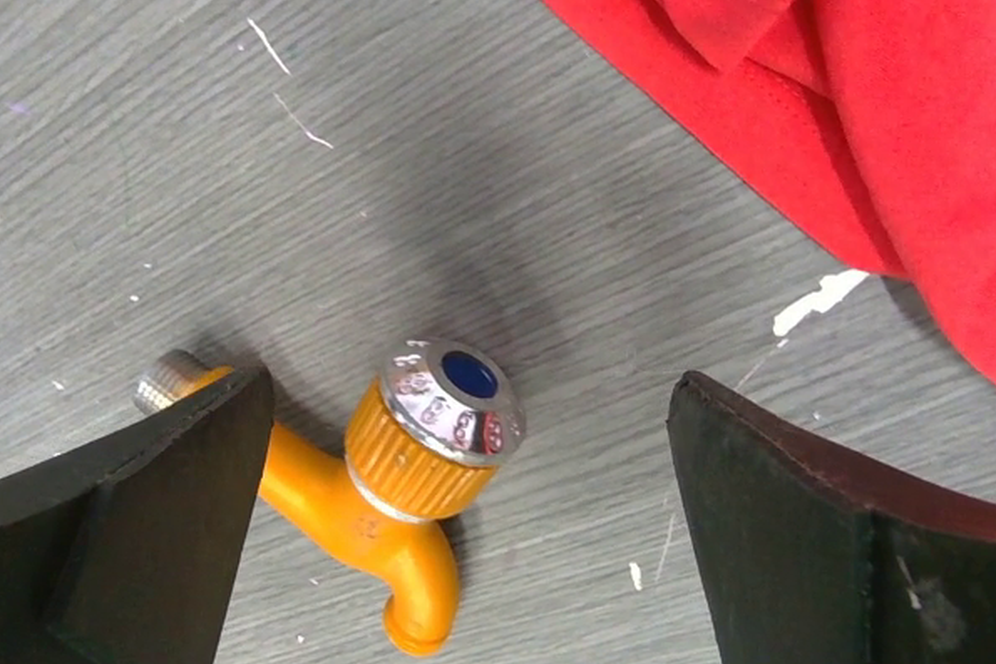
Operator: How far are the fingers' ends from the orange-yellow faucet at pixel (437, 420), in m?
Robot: 0.013 m
